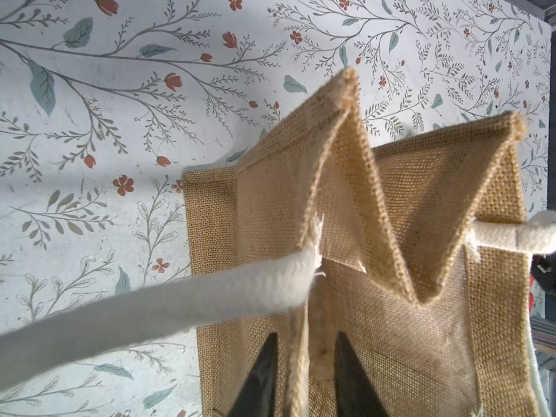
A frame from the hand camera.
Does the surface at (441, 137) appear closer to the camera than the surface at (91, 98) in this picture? yes
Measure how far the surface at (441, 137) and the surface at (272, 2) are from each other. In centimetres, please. ~25.9cm
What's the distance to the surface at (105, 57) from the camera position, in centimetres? ~24.0cm
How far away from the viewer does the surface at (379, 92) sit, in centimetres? ~34.1cm
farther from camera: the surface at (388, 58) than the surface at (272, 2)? yes
